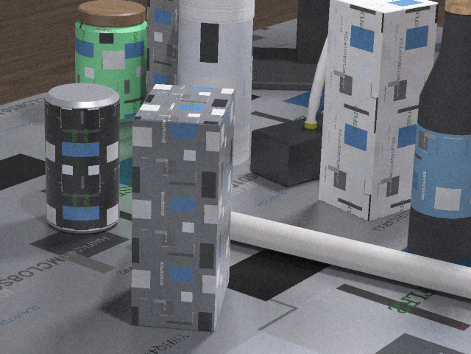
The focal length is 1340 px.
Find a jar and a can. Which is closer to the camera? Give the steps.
Jar: pixel (113, 50), depth: about 145.8 cm
Can: pixel (82, 157), depth: about 116.2 cm
Comparison: 116.2 < 145.8
Closer: can
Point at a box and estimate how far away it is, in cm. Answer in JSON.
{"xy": [374, 102], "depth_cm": 120.3}
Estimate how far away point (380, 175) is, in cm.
123.1
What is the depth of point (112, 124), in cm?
116.8
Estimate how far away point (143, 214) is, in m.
0.990
